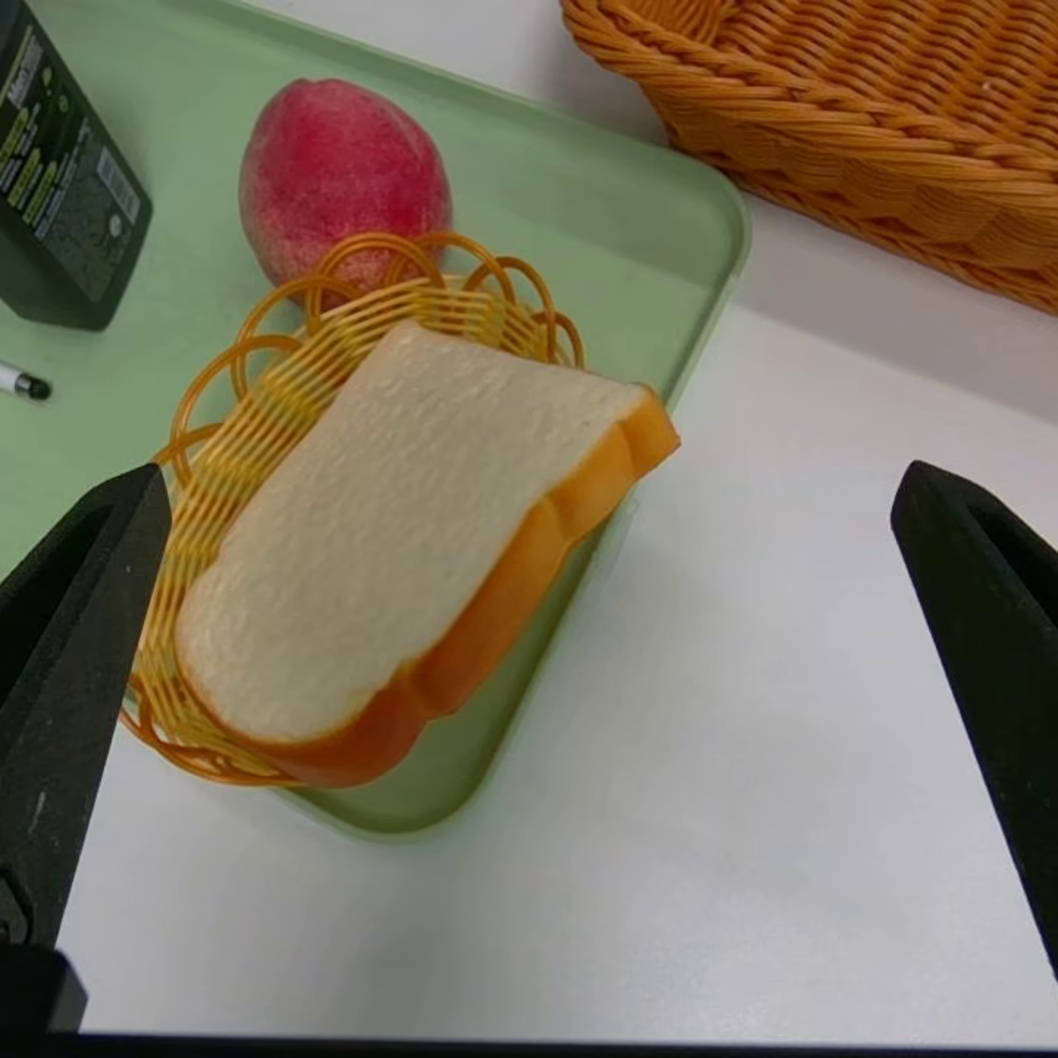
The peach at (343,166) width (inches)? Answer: 2.5 inches
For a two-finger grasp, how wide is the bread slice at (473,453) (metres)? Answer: 0.128 metres
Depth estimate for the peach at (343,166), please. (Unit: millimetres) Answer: 295 millimetres
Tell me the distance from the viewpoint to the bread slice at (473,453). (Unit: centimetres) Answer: 25.6 centimetres
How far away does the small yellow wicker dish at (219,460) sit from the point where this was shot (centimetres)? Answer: 29.8 centimetres
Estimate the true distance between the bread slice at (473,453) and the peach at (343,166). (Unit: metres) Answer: 0.108 metres
